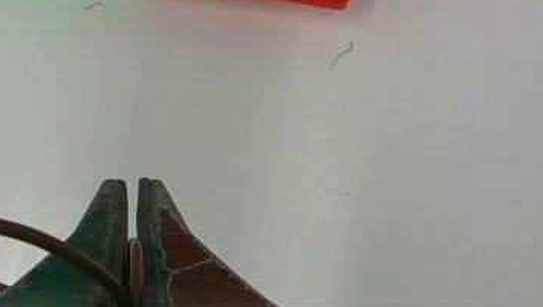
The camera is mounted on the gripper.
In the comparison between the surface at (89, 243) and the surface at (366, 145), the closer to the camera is the surface at (89, 243).
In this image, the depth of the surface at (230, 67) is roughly 35 centimeters.
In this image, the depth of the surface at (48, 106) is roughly 34 centimeters.
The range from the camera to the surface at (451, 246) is 33 centimeters.
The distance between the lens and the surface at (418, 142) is 34 centimeters.
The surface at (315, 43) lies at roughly 35 centimeters from the camera.
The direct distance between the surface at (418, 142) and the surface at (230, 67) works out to 10 centimeters.
